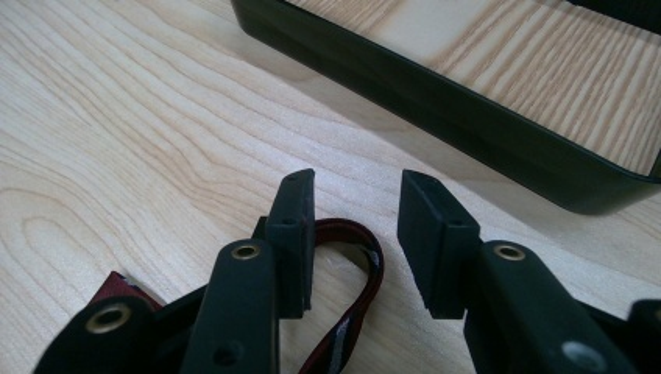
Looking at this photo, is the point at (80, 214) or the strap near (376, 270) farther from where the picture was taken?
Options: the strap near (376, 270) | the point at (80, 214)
the point at (80, 214)
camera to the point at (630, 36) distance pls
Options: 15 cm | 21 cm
15 cm
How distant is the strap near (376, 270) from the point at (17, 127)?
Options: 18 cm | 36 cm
18 cm
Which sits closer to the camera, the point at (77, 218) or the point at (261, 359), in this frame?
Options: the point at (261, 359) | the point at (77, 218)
the point at (261, 359)
